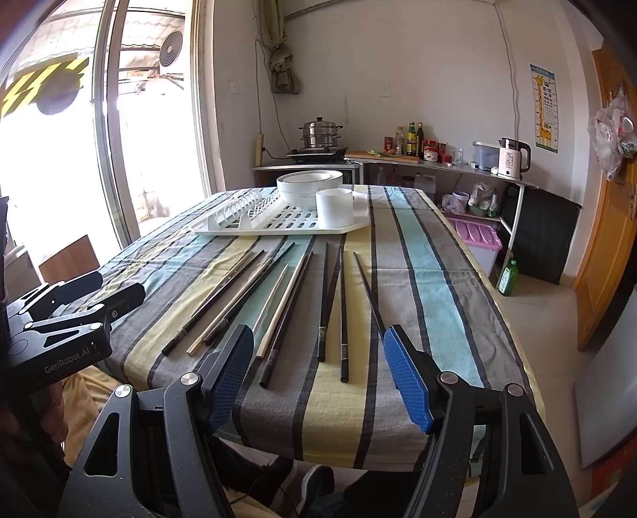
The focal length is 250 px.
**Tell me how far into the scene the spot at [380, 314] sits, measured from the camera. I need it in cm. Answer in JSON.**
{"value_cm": 25.6}

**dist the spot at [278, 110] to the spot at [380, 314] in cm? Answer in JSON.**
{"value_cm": 203.5}

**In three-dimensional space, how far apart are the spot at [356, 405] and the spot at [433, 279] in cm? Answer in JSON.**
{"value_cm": 20.7}

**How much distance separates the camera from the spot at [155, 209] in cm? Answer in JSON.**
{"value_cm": 296.0}

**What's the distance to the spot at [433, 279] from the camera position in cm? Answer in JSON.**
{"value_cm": 30.2}

